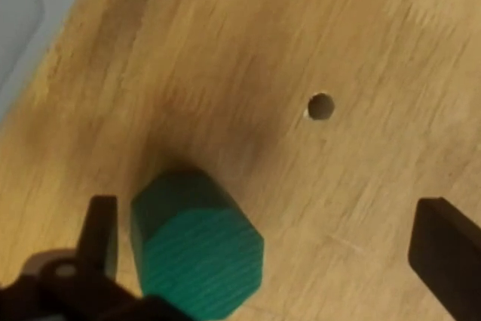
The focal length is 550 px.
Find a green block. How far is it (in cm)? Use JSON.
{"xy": [204, 260], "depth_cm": 16.3}
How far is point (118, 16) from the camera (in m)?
0.18
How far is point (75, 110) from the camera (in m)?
0.18
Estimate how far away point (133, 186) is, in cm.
19.4
